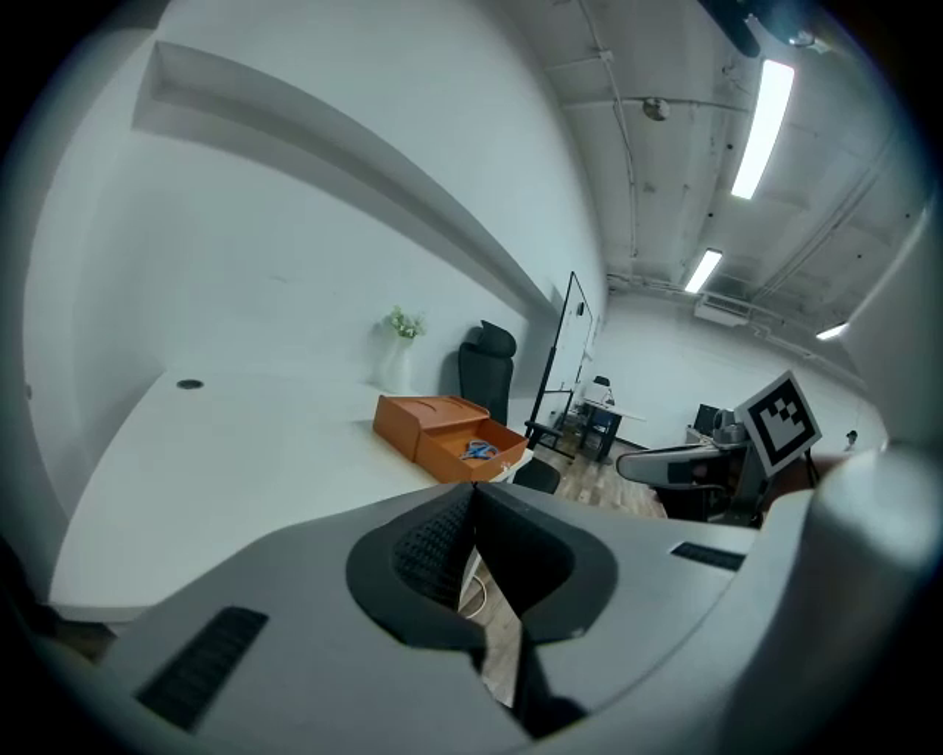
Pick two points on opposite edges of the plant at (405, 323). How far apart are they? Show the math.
Real size ~ 14.0 cm
Endpoints: (389, 317), (425, 331)
Apparent size = sqrt((425 - 389)**2 + (331 - 317)**2) = 39 px
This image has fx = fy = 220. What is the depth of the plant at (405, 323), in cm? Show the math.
Distance = focal length * real size / apparent size = 220 * 14.0 / 39 = 79.0 cm
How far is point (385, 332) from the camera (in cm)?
82.5
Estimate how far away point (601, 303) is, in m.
3.985
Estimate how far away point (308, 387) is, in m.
0.579
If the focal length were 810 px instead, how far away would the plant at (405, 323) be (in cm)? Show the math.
Distance = focal length * real size / apparent size = 810 * 14.0 / 39 = 290.8 cm
